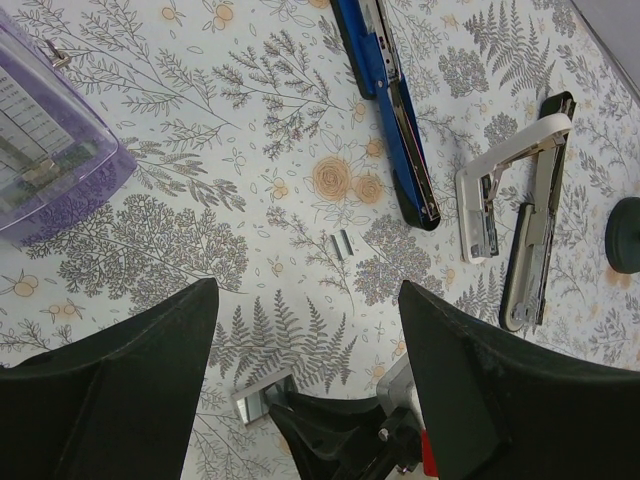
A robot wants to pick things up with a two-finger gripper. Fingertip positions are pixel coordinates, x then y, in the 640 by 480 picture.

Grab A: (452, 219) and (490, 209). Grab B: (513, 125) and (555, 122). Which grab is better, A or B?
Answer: A

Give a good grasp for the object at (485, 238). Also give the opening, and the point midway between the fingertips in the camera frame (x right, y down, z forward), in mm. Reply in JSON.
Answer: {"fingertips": [[454, 196], [499, 192]], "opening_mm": 67, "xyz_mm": [175, -52, 412]}

